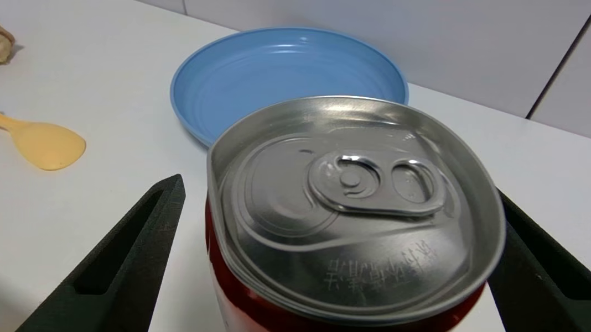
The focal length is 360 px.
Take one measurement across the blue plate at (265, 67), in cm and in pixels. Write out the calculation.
Real size: about 20.1 cm
Opposite edges: (171, 100), (384, 55)
Size in the image = sqrt((384 - 171)^2 + (100 - 55)^2) = 218 px
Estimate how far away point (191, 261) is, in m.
0.229
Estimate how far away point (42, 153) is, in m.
0.287
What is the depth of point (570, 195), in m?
0.274
